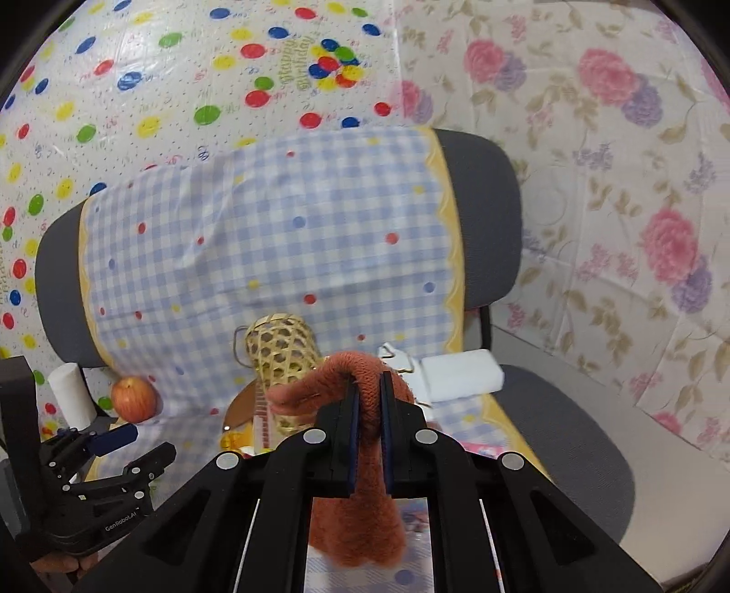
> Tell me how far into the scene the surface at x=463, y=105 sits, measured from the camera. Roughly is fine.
approximately 45 cm
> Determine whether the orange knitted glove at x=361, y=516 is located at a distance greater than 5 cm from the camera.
yes
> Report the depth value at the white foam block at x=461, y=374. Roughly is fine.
approximately 35 cm
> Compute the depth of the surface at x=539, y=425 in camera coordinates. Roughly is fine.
approximately 27 cm
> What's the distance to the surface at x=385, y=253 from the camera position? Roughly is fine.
approximately 35 cm
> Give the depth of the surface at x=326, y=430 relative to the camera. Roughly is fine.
approximately 8 cm
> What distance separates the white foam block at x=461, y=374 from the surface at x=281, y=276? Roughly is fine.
approximately 26 cm
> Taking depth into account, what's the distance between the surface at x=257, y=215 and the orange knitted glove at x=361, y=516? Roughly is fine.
approximately 33 cm
